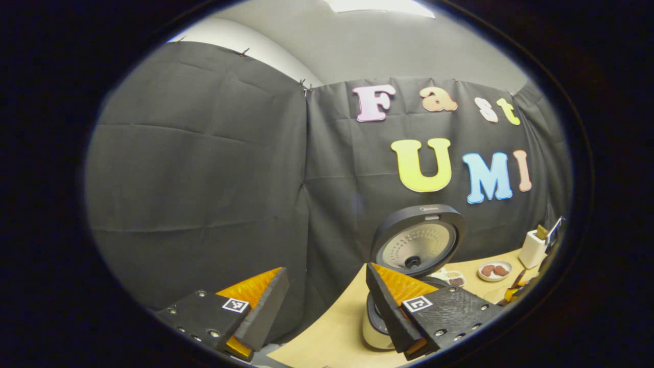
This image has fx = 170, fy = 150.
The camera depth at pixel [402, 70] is 68.2 inches.
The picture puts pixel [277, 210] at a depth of 30.9 inches.
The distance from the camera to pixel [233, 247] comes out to 21.0 inches.
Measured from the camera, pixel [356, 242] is 34.5 inches away.
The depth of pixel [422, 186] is 29.4 inches.
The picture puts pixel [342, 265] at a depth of 35.2 inches.
